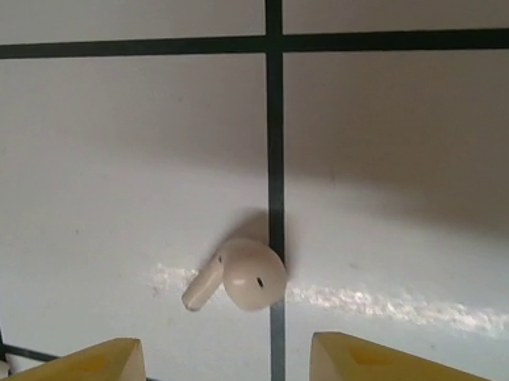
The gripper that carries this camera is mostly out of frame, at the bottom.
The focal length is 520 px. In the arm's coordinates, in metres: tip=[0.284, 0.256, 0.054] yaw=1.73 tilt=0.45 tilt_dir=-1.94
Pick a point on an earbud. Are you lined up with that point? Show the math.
Earbud: pixel (250, 271)
Spot straight below the gripper: (278, 286)
Error right in the image ≈ -0.005 m
Error up in the image ≈ 0.004 m
Image right, in the arm's axes = (cos(yaw), sin(yaw)) = (cos(1.73), sin(1.73)) = (-0.159, 0.987)
Image up, in the arm's axes = (-sin(yaw), cos(yaw)) = (-0.987, -0.159)
Move = error right × image right + error up × image up = -0.005 × (-0.159, 0.987) + 0.004 × (-0.987, -0.159) = (-0.003, -0.006) m
New position = tip + move = (0.284, 0.256) + (-0.003, -0.006) = (0.281, 0.250) m
Distance to move = √((-0.003)² + (-0.006)²) = 0.007 m
Lined up (within 0.02 m)? 0.007 < 0.02, so yes
